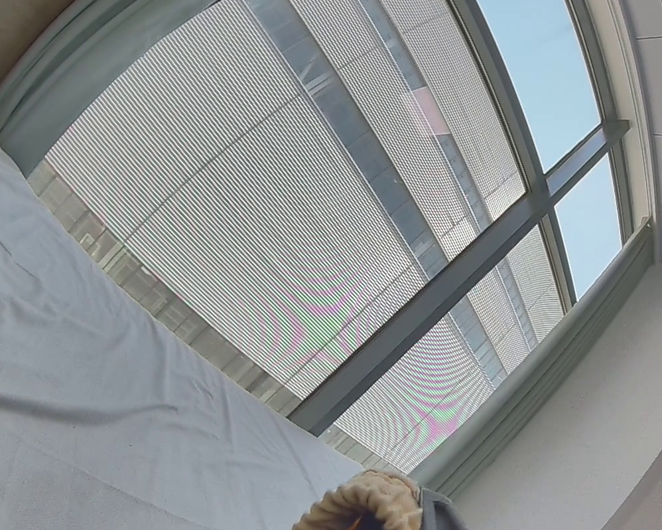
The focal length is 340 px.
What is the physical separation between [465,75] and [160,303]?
1524 mm

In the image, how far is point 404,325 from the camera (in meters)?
1.471

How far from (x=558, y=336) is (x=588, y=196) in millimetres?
939

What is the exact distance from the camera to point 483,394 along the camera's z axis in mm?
1760

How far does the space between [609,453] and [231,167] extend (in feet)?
7.569

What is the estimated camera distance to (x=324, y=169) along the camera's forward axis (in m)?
1.265

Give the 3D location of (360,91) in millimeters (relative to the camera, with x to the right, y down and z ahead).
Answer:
(91, -652, 1245)

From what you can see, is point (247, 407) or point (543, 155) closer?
point (247, 407)

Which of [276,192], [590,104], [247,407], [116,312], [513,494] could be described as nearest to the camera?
[116,312]

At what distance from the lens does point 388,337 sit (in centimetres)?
147.3

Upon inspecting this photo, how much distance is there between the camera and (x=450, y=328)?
1557mm

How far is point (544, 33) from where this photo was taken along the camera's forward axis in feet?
4.832

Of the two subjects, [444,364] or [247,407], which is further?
[444,364]

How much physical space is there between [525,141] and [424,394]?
1.375 metres

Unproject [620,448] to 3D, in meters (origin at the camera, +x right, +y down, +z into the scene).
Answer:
(1.589, 0.998, 1.303)

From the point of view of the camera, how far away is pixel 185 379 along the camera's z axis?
2.816 feet

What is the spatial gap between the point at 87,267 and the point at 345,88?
1.009 metres

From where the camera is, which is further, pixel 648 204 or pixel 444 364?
pixel 648 204

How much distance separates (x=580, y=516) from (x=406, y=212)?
182.0cm

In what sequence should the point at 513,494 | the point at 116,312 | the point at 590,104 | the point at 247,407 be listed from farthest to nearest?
the point at 590,104 > the point at 513,494 > the point at 247,407 > the point at 116,312

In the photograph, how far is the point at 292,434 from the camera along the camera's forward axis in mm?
1158

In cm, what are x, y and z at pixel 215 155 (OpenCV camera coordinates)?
(-37.9, -35.6, 111.8)

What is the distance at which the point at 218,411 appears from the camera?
87.3cm
